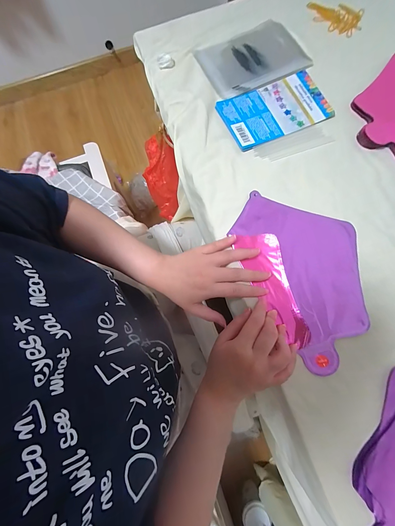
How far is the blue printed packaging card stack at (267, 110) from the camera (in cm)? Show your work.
Edge pixels: (226, 128), (320, 92)
Real span ~ 18.3 cm
Span in the image = sqrt((320 - 226)**2 + (128 - 92)**2) = 101 px
Focal length ~ 230 px
Distance = focal length * real span / span in the image = 230 * 18.3 / 101 = 41.7 cm
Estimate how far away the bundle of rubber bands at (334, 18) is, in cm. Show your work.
Edge pixels: (306, 6), (361, 20)
Real span ~ 11.8 cm
Span in the image = sqrt((361 - 306)**2 + (20 - 6)**2) = 57 px
Distance = focal length * real span / span in the image = 230 * 11.8 / 57 = 47.6 cm
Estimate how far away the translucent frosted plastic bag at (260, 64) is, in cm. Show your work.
Edge pixels: (206, 77), (296, 41)
Real span ~ 19.0 cm
Span in the image = sqrt((296 - 206)**2 + (77 - 41)**2) = 97 px
Distance = focal length * real span / span in the image = 230 * 19.0 / 97 = 45.1 cm
